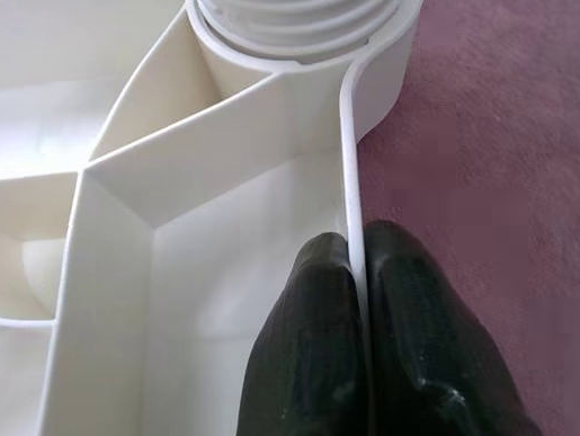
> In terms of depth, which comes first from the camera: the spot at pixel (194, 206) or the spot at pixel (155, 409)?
the spot at pixel (155, 409)
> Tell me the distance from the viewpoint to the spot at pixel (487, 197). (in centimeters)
13.6 cm
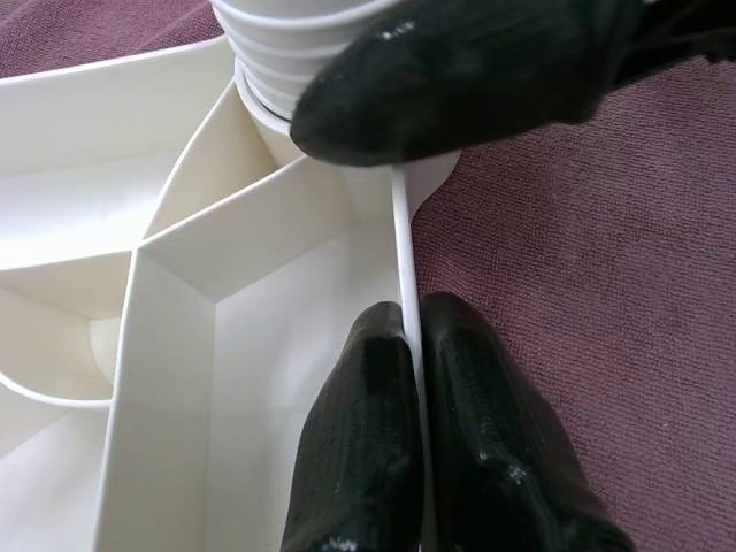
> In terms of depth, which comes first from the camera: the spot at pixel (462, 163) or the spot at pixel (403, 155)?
the spot at pixel (403, 155)
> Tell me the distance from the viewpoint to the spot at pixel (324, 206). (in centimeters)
13.2 cm
